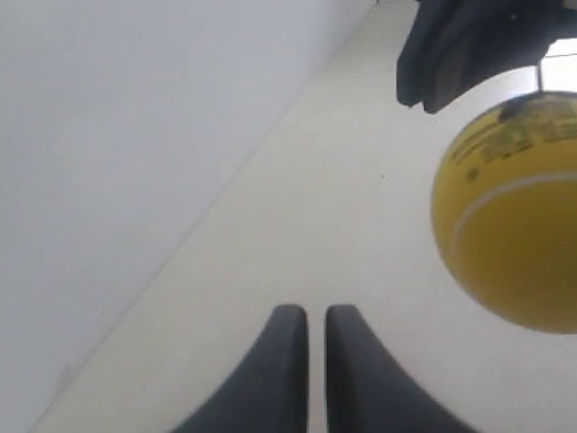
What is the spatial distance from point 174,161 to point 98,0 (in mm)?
149

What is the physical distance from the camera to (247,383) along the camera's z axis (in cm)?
8.6

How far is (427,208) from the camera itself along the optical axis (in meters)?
0.534

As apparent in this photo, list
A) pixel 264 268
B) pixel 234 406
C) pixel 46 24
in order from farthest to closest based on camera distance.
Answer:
pixel 264 268 → pixel 46 24 → pixel 234 406

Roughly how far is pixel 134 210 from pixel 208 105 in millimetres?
143

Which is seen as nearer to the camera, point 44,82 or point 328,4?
point 44,82

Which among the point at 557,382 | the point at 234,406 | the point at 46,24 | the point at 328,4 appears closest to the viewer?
the point at 234,406

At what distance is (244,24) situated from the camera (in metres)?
0.659

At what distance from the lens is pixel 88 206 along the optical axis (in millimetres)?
468

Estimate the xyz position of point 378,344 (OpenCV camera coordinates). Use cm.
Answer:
(1.4, 2.0, 9.7)

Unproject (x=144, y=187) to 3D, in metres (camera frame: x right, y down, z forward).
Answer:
(-0.118, -0.024, 0.525)

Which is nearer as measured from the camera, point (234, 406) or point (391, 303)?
point (234, 406)

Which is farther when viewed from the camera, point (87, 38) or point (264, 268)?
point (264, 268)

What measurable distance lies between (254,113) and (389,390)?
0.628m

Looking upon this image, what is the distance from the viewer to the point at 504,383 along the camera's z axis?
36.5cm

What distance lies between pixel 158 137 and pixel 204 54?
0.107m

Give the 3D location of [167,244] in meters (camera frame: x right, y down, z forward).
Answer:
(-0.106, 0.025, 0.560)

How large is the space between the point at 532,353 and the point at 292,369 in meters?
0.330

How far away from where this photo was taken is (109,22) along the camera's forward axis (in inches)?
18.59

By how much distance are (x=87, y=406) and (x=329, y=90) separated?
514mm

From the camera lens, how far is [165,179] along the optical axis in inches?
21.64

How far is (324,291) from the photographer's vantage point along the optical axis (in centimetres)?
47.5

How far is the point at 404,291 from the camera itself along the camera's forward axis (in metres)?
0.453
